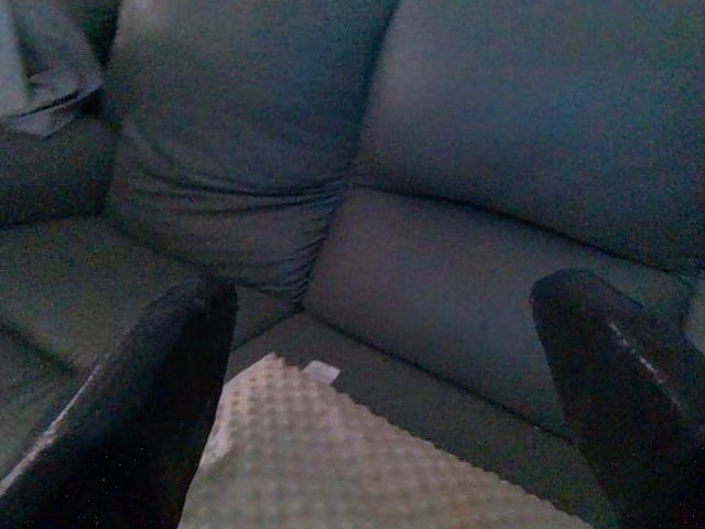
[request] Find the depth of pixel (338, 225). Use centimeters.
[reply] approximately 74.8 centimetres
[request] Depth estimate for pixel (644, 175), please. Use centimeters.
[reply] approximately 52.7 centimetres
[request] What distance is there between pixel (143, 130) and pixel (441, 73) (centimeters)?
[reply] approximately 56.3 centimetres
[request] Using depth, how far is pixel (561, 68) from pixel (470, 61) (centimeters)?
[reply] approximately 11.2 centimetres
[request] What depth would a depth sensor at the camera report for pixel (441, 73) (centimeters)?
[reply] approximately 60.8 centimetres
